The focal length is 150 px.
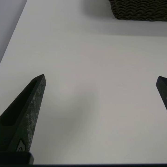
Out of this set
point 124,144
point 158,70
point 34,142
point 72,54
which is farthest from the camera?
point 72,54

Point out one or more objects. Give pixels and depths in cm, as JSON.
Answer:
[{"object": "bare white table", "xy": [90, 57], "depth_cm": 33.1}]

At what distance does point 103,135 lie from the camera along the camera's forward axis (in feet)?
0.85

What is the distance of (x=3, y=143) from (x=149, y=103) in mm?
261

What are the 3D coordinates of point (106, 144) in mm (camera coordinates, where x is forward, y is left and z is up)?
(252, -39, -103)

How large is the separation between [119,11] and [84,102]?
0.22 metres

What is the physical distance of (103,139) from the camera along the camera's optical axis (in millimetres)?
256

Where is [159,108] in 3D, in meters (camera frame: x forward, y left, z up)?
(0.267, -0.139, -0.045)

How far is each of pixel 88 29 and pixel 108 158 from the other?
28.5 cm

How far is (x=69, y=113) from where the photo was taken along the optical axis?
283 mm

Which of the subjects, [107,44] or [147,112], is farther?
[107,44]

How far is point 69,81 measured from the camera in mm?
312

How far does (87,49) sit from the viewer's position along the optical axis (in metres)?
0.34

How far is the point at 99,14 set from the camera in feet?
1.27

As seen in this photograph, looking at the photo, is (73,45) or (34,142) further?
(73,45)

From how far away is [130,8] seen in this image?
1.052 feet

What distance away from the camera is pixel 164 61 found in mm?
306

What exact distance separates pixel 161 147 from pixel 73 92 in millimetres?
182
